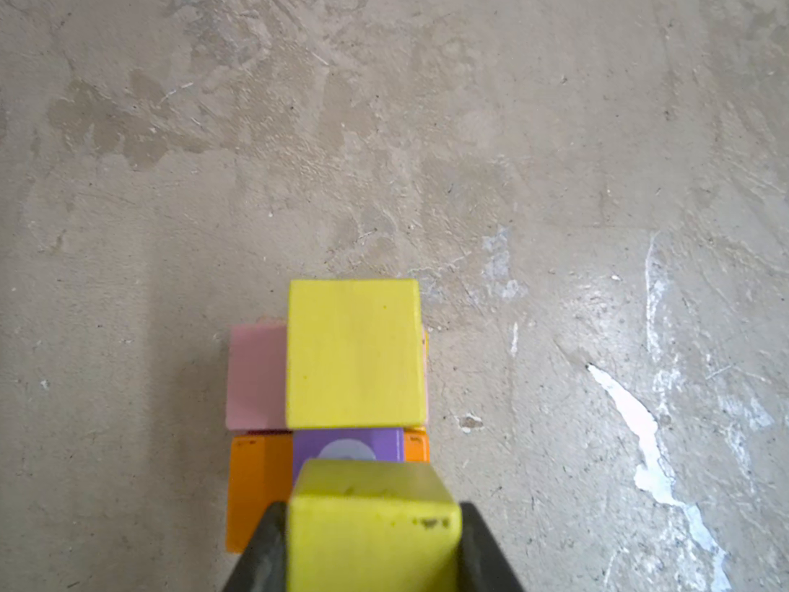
hey which is further back, the held yellow block near (369,587) or the yellow cube near (356,356)
Format: JSON
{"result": "yellow cube"}
open gripper how much for the yellow cube near (356,356), in millimeters? Format: JSON
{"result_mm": 30}
Estimate how far the yellow cube near (356,356) lies from the held yellow block near (369,587) in the physical scene. (Unit: millimeters) Format: JSON
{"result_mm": 39}
